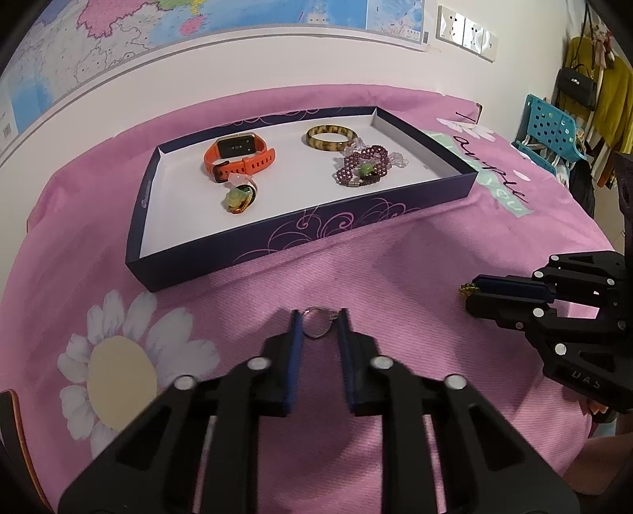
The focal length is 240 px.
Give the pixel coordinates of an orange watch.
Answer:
[237,156]

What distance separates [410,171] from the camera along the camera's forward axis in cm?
23.5

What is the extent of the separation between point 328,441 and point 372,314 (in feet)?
0.24

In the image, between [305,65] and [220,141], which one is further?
[305,65]

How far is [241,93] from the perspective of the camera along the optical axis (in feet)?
0.98

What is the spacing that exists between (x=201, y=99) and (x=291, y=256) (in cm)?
31.1

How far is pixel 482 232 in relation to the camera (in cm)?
18.1

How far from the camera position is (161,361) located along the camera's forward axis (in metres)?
0.11

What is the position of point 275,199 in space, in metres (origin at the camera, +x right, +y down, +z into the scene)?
(-0.035, -0.045, 0.194)

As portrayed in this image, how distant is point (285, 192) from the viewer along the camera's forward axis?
20.1 centimetres

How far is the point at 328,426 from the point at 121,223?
0.24 meters

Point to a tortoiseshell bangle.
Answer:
(330, 137)

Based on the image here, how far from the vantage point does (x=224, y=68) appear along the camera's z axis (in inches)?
10.28

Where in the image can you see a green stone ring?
(238,199)

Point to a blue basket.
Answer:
(550, 126)

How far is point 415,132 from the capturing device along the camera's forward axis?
0.25m

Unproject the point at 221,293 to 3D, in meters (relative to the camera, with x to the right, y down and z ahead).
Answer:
(-0.058, 0.023, 0.137)

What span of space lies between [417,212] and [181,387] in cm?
19.8

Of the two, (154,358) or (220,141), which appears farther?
(220,141)

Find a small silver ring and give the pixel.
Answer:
(316, 327)

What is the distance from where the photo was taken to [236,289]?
0.14 meters

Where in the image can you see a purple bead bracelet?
(362,169)

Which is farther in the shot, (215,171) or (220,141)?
(220,141)
